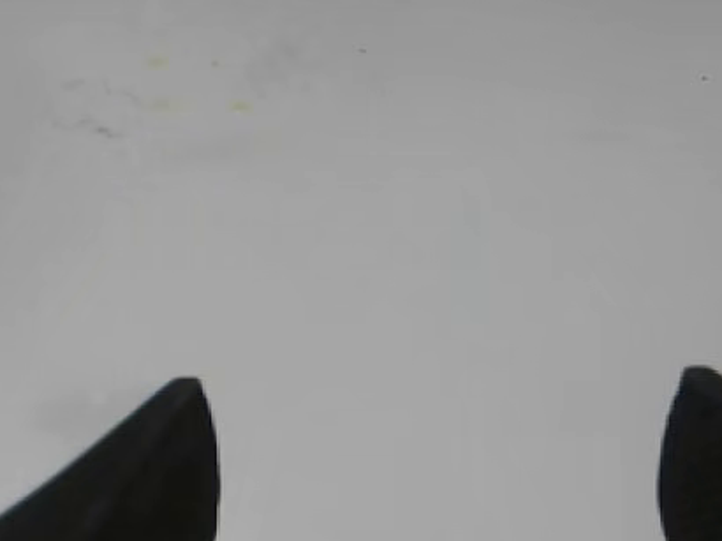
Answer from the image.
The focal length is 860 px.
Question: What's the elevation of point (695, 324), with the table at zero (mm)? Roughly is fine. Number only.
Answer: 0

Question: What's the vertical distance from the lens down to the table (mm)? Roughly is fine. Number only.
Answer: 310

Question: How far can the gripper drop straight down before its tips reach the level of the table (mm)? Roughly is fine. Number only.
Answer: 199

